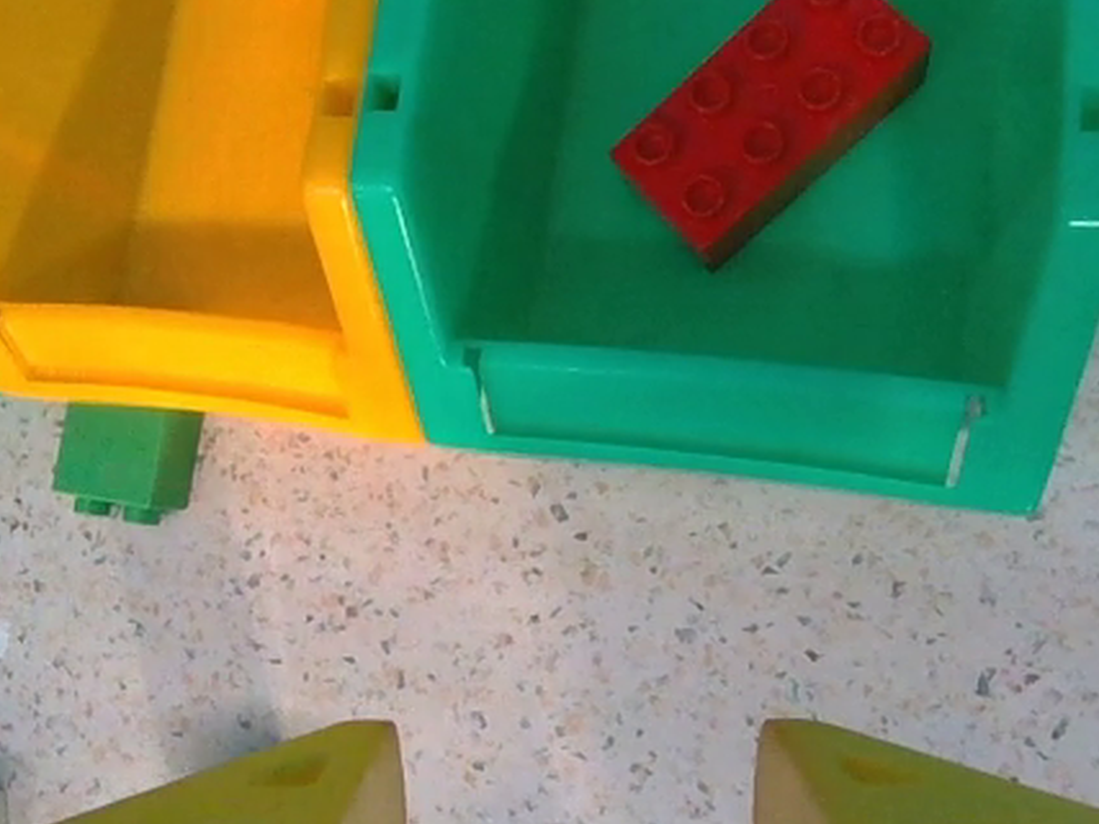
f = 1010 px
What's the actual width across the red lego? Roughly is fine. About 3 cm, judging by the image.
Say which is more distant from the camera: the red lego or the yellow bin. The yellow bin, by depth.
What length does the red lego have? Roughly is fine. Around 6 cm, longest side.
